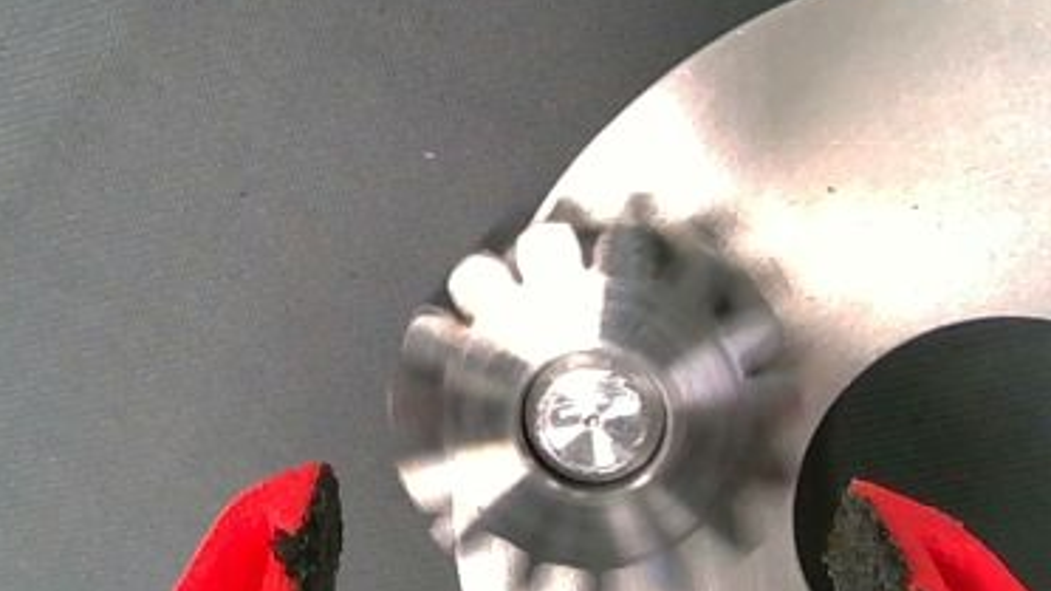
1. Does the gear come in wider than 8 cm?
No
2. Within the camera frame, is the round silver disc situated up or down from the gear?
Up
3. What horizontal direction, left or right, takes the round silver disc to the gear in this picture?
Left
